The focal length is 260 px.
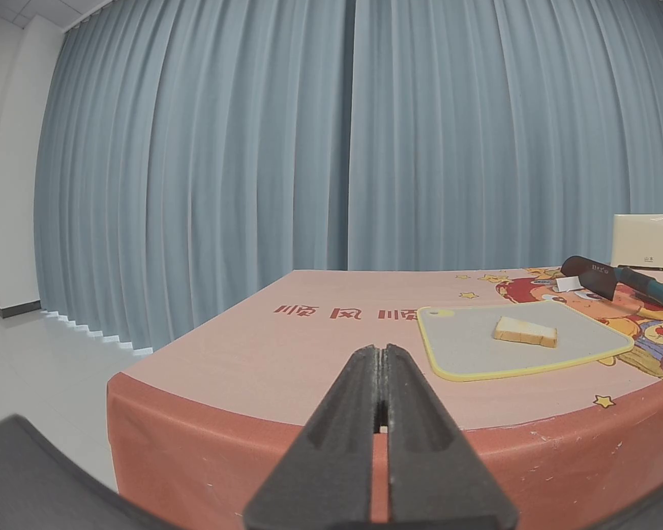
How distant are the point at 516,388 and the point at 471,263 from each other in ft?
3.444

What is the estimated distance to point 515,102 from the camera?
0.923 metres

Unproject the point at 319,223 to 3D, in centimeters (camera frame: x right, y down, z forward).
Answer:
(-5.6, -18.7, 119.6)

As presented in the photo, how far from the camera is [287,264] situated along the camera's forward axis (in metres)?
1.271

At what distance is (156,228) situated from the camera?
141.9 centimetres

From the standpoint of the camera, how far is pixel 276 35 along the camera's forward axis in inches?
43.07

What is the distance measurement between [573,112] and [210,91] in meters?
1.989

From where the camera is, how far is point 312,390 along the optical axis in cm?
23.6

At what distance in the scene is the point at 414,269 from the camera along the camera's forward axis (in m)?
1.212

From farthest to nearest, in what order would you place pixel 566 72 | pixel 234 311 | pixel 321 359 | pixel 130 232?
pixel 130 232 → pixel 566 72 → pixel 234 311 → pixel 321 359

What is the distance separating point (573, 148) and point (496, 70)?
1.875 ft

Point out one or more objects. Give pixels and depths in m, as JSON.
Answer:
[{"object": "grey cutting board", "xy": [458, 344], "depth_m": 0.288}]

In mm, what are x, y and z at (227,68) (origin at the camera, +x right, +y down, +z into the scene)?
(-615, -1039, 1168)

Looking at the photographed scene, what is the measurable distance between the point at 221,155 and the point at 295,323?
1191 millimetres

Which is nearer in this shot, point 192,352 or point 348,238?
point 192,352

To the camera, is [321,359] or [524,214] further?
[524,214]

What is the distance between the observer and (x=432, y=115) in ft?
3.377

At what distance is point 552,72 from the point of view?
83.5 centimetres
